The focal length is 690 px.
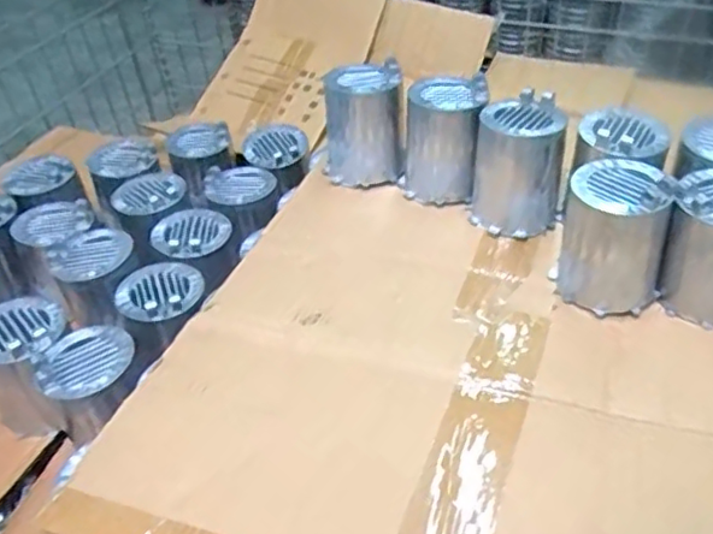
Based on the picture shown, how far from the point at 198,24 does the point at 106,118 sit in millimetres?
268

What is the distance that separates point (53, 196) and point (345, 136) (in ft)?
1.237

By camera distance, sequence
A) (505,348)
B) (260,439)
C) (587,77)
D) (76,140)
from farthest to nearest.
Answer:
(76,140) → (587,77) → (505,348) → (260,439)

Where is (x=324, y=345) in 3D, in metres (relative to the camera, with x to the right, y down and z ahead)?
(-0.028, 0.069, 0.611)

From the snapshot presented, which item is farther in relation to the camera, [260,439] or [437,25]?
[437,25]

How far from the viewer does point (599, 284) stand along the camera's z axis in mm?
606

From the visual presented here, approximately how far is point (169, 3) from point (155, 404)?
40.39 inches

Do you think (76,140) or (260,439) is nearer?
(260,439)

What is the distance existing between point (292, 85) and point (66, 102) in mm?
408

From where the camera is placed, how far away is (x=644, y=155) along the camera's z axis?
2.076 feet

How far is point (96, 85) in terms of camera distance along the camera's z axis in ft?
4.239

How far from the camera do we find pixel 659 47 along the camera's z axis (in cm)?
140.4

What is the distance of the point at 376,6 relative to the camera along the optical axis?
45.12 inches

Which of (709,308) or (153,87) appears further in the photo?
(153,87)

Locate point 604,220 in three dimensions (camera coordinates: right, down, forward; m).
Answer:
(0.210, -0.039, 0.577)

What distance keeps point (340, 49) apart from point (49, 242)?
1.911ft

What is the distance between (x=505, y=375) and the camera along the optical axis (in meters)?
0.567

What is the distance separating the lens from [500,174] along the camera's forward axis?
68.5cm

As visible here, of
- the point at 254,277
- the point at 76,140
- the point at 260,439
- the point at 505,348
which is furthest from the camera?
the point at 76,140

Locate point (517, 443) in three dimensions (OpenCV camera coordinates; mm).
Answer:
(123, 135, 523)

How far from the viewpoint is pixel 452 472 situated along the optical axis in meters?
0.503

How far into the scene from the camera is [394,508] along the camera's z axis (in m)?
0.486

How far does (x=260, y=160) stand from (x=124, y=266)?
236 mm
